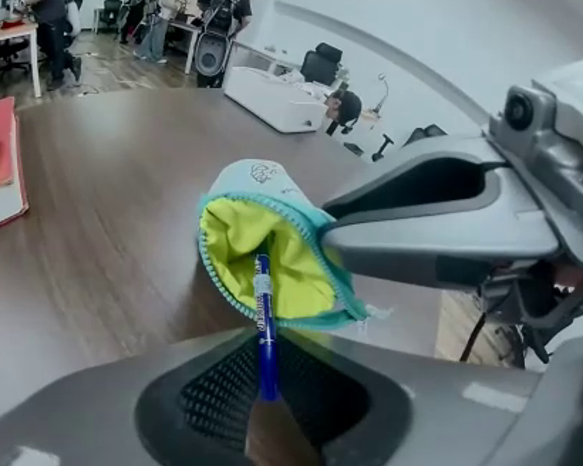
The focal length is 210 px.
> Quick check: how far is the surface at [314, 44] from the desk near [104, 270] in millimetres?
3349 millimeters
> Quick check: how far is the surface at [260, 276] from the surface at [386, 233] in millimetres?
80 millimeters
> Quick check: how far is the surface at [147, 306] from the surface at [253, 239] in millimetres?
128 millimeters
